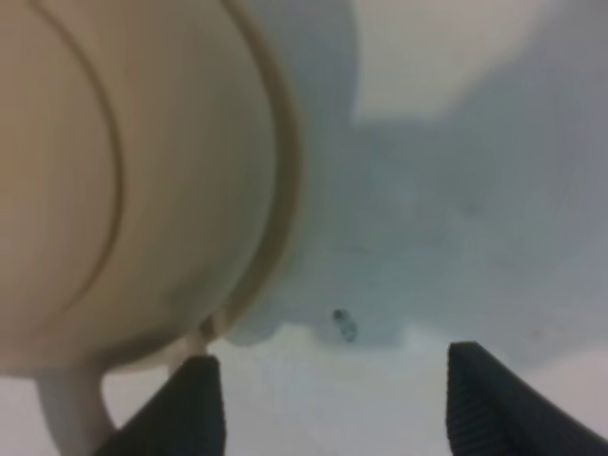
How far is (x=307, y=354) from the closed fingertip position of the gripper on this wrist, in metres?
0.041

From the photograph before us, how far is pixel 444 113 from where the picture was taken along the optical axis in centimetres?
14.8

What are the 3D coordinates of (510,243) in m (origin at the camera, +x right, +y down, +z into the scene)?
(0.054, 0.004, 0.153)

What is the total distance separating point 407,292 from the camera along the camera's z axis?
15.6 cm

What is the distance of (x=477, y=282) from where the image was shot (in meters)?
0.155

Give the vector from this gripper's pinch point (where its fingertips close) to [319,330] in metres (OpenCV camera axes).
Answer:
(0.001, -0.002, 0.039)

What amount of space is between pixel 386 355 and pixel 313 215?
0.044 metres

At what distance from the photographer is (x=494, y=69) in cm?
14.6

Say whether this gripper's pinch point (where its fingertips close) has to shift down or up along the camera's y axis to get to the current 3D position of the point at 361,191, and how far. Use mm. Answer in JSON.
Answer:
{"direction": "up", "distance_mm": 40}

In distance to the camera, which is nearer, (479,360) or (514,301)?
(479,360)

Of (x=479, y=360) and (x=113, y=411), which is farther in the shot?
(x=113, y=411)

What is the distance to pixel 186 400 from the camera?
96 mm

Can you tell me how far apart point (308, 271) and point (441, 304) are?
0.037 meters

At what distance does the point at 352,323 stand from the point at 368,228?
0.088 ft

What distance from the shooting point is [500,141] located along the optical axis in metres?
0.149

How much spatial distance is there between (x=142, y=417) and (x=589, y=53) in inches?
5.15

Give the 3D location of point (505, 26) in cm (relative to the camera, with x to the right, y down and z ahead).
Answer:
(4.9, -5.0, 14.4)

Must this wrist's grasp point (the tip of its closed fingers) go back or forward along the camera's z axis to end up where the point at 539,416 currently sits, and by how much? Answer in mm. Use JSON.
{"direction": "back", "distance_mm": 34}

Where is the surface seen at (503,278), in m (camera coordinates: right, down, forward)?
(0.053, 0.013, 0.155)

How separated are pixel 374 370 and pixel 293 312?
28 mm

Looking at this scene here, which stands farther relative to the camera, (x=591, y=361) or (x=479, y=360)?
(x=591, y=361)

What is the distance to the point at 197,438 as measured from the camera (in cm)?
9.8

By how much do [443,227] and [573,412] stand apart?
0.063 meters

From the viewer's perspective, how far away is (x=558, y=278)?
0.154 meters

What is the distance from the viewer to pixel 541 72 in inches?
5.72
